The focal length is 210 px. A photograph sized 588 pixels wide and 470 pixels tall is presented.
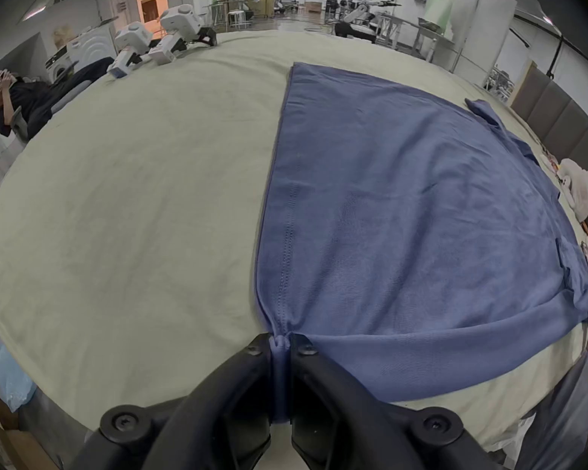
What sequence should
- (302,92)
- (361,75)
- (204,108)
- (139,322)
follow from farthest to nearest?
(361,75) → (302,92) → (204,108) → (139,322)

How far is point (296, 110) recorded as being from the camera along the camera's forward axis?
0.226 meters

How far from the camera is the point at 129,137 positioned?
7.86 inches

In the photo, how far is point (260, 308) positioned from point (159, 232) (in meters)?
0.093

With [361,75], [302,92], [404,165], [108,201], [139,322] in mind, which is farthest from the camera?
[361,75]

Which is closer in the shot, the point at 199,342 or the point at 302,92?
the point at 199,342

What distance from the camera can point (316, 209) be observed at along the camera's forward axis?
16.2cm

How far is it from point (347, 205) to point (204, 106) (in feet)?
0.732

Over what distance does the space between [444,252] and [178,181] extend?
0.763 feet

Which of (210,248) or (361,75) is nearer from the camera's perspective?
(210,248)

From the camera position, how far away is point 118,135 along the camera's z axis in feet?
0.672

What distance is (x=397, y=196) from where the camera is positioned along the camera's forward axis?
6.86 inches

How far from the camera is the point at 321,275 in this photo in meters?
0.134

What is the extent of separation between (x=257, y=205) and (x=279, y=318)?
0.266ft

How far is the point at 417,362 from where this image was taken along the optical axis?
0.352 ft

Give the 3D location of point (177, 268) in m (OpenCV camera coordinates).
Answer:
(-0.077, 0.022, 0.126)

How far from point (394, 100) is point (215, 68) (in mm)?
335

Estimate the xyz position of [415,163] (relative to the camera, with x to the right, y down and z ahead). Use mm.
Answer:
(129, -77, 197)

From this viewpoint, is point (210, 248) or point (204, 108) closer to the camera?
point (210, 248)

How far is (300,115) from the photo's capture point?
220 mm

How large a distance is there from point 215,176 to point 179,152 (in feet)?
0.195

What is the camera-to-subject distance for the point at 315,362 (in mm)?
76

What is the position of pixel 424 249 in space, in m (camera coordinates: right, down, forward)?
(0.104, 0.011, 0.151)
